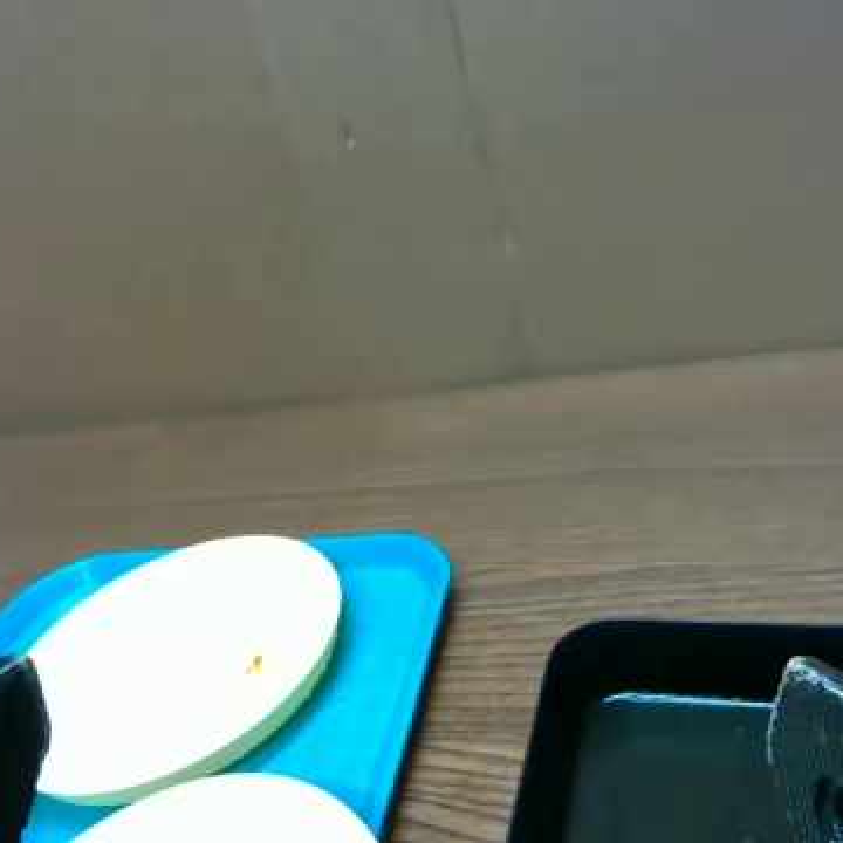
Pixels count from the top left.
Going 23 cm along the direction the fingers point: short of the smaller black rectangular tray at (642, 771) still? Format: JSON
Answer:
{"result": false}
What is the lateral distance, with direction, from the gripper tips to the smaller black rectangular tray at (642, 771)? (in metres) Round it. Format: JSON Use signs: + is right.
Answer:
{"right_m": 0.09}
